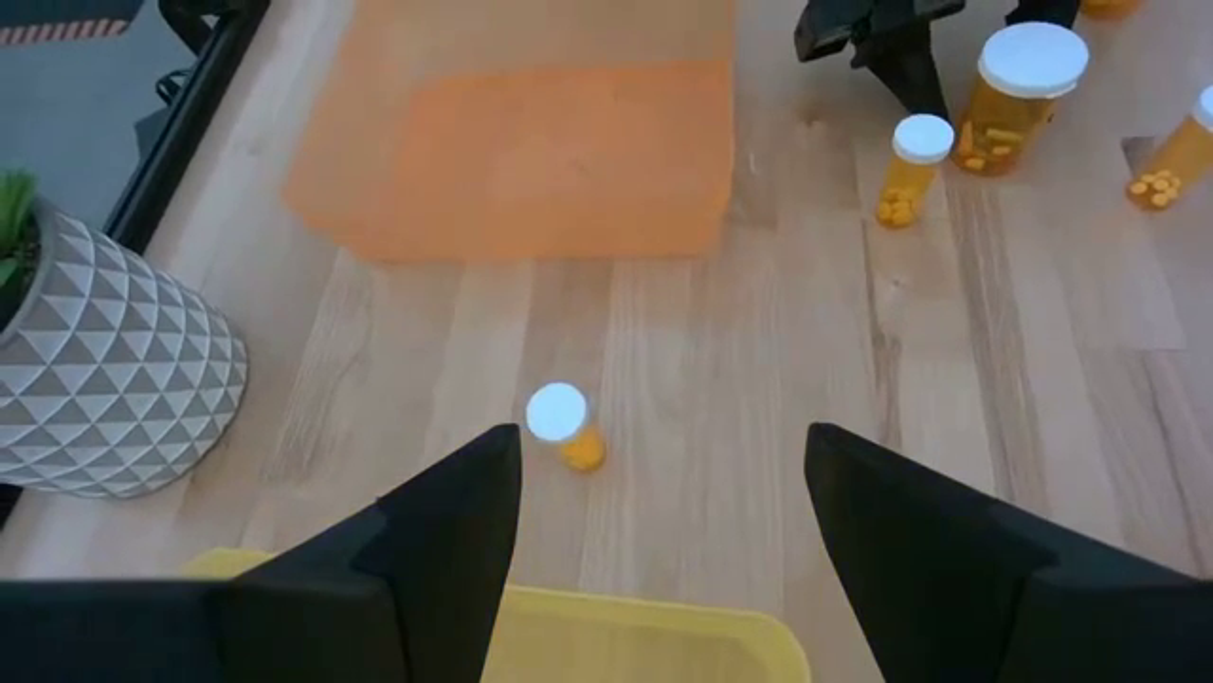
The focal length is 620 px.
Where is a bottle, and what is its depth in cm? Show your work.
Position in the image: (1033, 55)
Edge pixels: (978, 80), (1051, 117)
Apparent span = √((1051 - 978)² + (117 - 80)²) = 82 px
True span ≈ 4.1 cm
Distance = focal length × true span / apparent span = 620 × 4.1 / 82 = 31.0 cm
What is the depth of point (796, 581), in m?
0.271
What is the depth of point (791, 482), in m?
0.290
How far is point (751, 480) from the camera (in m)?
0.294
